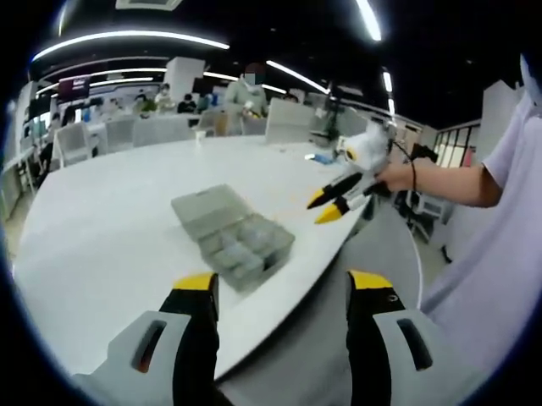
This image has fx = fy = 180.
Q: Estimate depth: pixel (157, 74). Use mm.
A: Pixel (157, 74) sits 3805 millimetres from the camera.
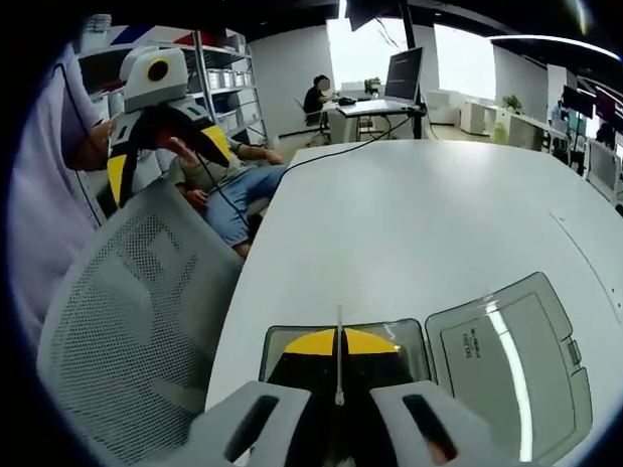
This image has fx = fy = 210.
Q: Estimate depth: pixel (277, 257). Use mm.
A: Pixel (277, 257) sits 286 millimetres from the camera.
